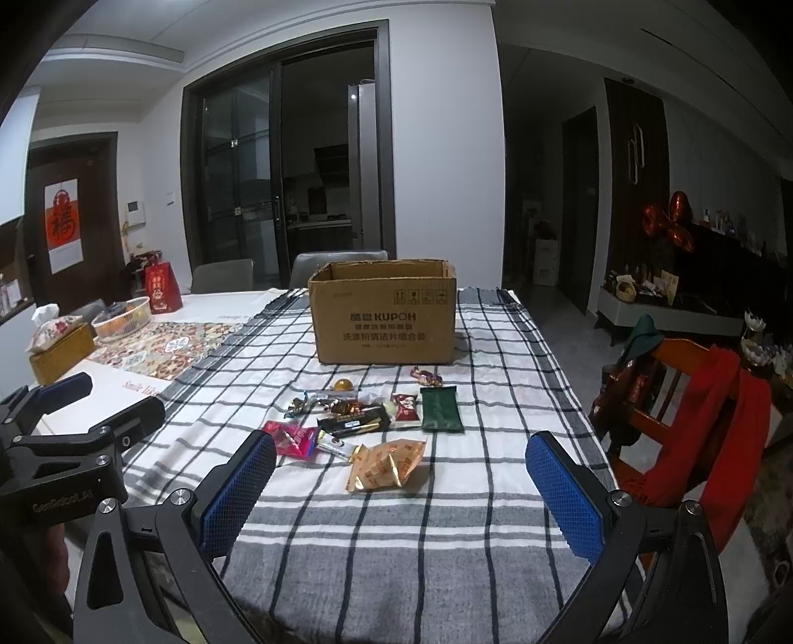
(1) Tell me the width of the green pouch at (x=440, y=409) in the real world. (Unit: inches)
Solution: approximately 1.9 inches
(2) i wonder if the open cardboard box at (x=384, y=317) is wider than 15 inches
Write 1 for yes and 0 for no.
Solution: 0
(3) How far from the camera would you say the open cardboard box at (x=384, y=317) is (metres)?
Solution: approximately 0.477 metres
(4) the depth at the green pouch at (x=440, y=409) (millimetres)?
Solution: approximately 394 millimetres
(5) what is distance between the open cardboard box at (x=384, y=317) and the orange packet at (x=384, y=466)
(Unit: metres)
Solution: approximately 0.252 metres
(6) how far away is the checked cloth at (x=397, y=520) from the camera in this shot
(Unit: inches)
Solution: approximately 10.0 inches
